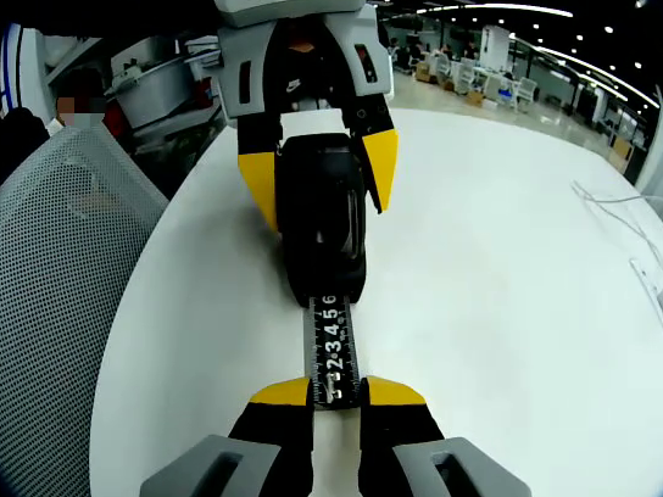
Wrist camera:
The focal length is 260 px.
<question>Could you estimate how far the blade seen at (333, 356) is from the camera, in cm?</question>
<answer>roughly 12.4 centimetres</answer>
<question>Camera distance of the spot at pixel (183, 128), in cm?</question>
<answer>roughly 86.0 centimetres</answer>
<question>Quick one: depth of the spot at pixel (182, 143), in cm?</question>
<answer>roughly 116.7 centimetres</answer>
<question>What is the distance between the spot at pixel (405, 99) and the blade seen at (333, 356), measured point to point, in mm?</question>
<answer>roughly 3563 millimetres</answer>
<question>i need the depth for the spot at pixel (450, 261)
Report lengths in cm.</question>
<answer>roughly 17.4 centimetres</answer>
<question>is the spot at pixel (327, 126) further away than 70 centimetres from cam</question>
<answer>no</answer>
